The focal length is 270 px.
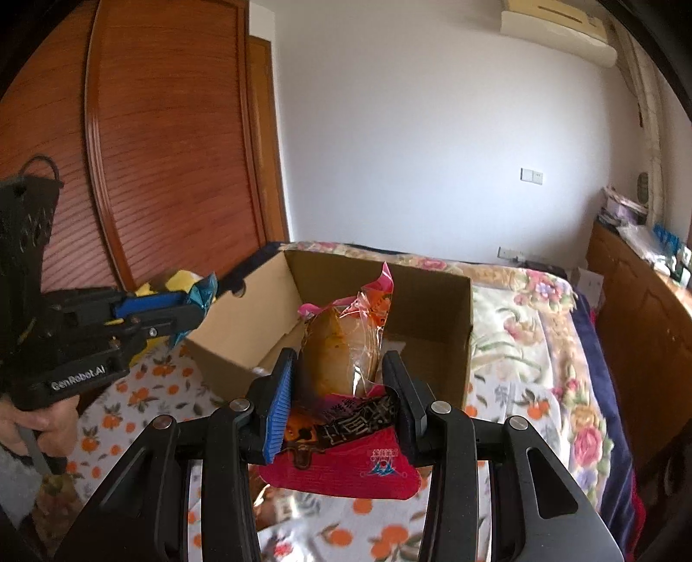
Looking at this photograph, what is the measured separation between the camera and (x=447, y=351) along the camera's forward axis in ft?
1.222

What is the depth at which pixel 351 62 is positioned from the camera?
1413mm

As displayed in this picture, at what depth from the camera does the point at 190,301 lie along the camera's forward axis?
0.155m

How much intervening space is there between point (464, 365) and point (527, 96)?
191.7cm

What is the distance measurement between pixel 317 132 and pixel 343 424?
212.3 centimetres

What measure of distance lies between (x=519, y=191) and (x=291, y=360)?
1.951 m

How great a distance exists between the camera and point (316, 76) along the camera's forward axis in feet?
5.104

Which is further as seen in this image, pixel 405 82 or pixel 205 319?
pixel 405 82

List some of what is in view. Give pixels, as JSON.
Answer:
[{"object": "red-and-clear snack pouch", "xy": [346, 359]}]

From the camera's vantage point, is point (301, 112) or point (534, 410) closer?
point (534, 410)

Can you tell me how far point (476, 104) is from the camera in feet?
4.163

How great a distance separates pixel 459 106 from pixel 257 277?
1.757m

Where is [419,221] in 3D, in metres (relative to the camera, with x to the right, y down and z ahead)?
(0.594, -0.479, 1.871)

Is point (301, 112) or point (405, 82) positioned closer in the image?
point (405, 82)

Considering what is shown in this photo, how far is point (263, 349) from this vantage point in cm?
39.2

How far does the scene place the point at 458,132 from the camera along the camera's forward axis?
1429 millimetres

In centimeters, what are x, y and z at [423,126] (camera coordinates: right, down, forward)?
(57.1, -108.2, 150.0)

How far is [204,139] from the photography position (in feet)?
2.612
